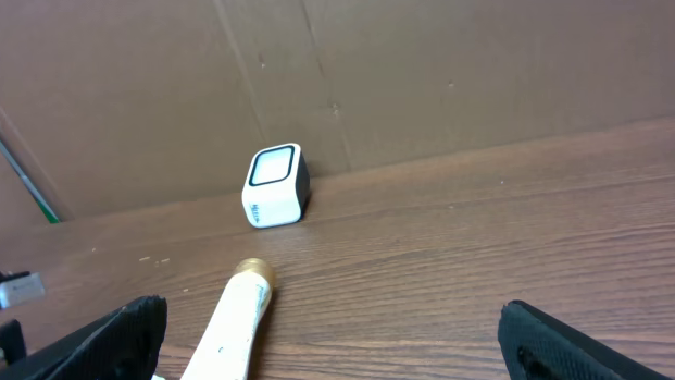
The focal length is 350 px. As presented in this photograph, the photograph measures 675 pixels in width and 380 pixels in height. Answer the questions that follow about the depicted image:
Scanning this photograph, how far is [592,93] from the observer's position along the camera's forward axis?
20.96 inches

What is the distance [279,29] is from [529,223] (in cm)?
47.4

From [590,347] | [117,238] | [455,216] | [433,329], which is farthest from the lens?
[117,238]

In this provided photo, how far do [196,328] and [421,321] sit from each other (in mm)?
248

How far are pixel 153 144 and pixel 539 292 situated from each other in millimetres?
753

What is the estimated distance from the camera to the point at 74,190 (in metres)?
0.887

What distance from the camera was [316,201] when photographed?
0.590 metres

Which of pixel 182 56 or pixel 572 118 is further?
pixel 182 56

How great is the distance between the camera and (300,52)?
1.948ft

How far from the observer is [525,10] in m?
0.500

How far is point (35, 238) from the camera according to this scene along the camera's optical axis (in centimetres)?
84.2

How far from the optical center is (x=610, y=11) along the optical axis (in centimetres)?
48.0

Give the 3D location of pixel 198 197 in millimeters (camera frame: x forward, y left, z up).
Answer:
(800, 318, -17)

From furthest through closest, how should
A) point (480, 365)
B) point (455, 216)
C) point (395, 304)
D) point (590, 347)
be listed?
point (455, 216)
point (395, 304)
point (480, 365)
point (590, 347)

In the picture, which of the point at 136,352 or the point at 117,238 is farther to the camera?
the point at 117,238

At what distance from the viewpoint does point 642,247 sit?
0.321 m

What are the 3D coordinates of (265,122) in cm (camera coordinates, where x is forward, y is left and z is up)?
(67.2, 13.7, 12.9)

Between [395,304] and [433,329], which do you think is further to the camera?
[395,304]

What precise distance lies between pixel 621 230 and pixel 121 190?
94.9cm

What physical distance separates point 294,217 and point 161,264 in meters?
0.222

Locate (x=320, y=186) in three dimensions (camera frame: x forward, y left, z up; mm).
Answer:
(646, 32, 6)

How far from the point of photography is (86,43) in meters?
0.673

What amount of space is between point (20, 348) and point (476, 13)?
0.656 meters
